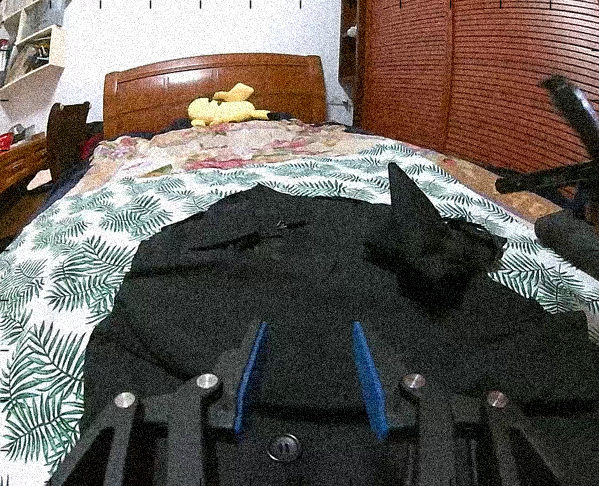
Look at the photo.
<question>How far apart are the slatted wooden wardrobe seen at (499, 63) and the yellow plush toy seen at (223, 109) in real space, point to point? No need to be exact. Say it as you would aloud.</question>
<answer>one thousand three hundred seventy-four millimetres</answer>
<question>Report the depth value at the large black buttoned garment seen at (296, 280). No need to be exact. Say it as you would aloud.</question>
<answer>three hundred nineteen millimetres</answer>
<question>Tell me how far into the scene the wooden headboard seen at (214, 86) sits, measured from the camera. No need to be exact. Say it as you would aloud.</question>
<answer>one thousand five hundred eleven millimetres</answer>
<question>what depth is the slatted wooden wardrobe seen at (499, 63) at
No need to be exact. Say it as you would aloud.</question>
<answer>six hundred fifty-one millimetres</answer>
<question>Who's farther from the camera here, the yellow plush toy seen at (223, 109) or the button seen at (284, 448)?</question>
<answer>the yellow plush toy</answer>
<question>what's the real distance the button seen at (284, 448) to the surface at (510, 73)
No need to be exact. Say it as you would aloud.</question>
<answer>one thousand one hundred twenty-one millimetres</answer>
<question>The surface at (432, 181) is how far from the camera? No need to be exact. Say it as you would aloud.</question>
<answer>six hundred sixty-eight millimetres</answer>
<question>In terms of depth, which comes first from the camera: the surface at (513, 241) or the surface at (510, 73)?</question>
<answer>the surface at (513, 241)</answer>
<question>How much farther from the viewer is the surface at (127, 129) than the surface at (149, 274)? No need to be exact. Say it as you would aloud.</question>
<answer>one thousand one hundred six millimetres</answer>
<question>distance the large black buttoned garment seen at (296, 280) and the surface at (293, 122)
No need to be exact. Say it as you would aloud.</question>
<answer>one thousand four hundred thirty-five millimetres</answer>
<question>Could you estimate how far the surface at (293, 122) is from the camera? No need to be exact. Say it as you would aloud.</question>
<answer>one thousand five hundred forty-six millimetres</answer>
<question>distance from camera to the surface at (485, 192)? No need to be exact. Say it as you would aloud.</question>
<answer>five hundred ninety-two millimetres</answer>
